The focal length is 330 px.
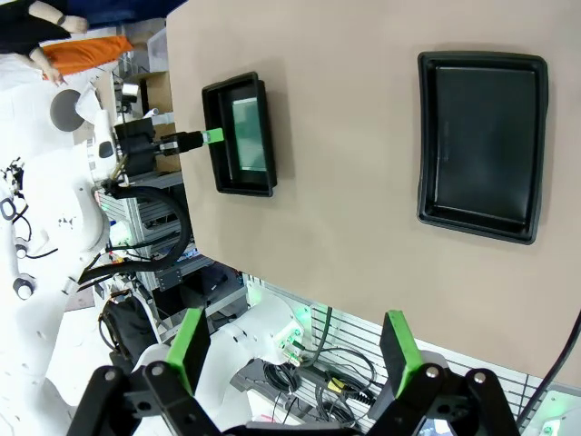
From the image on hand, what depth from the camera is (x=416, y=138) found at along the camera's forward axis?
0.354 m

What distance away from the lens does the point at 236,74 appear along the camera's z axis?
51.6 cm

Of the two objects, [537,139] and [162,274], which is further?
[162,274]

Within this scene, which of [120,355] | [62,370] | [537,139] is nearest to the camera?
[537,139]

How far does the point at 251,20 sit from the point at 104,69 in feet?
9.901

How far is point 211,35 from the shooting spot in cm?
52.5

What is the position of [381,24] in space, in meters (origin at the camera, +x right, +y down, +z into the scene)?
(0.110, -0.245, 0.327)

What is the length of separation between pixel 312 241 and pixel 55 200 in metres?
0.416

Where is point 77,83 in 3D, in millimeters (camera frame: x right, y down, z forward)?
(-2022, -1379, 2405)

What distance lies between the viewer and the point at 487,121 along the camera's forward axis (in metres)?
0.289

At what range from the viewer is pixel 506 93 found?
0.865ft

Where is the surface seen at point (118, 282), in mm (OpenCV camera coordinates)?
(-1160, 371, 1967)

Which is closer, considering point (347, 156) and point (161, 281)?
point (347, 156)

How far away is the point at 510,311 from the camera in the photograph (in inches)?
12.92

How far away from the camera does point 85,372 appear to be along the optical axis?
2.308 meters

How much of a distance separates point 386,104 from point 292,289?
1.215ft

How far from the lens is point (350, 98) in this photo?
393mm

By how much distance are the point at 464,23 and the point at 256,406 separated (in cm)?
131.0

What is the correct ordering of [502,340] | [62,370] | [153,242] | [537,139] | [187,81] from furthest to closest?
[62,370] > [153,242] > [187,81] > [502,340] > [537,139]

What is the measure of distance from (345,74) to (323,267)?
299mm

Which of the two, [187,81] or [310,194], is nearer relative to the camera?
[310,194]

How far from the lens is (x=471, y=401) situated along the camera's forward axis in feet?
0.292

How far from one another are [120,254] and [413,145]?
1.779 metres
